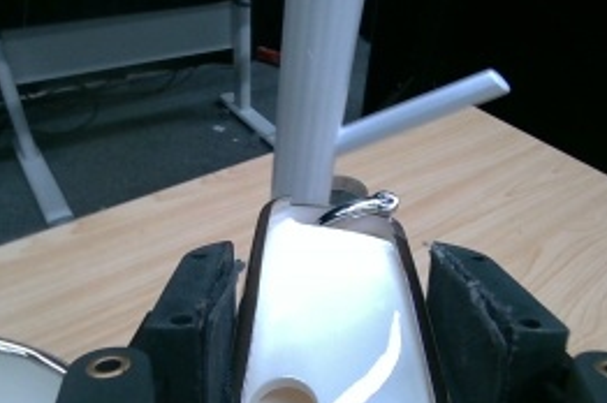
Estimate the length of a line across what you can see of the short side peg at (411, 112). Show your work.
Real span ≈ 4.7 cm
Edges: (336, 140), (504, 79)
Span in pixels = √((504 − 336)² + (140 − 79)²) = 179 px
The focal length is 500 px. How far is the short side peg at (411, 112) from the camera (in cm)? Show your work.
Distance = focal length × real span ÷ span in pixels = 500 × 4.7 ÷ 179 = 13.1 cm
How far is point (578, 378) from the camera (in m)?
0.063
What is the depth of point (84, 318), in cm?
33.6
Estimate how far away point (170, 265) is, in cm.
37.7
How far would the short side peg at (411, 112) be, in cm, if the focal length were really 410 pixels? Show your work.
Distance = focal length × real span ÷ span in pixels = 410 × 4.7 ÷ 179 = 10.8 cm
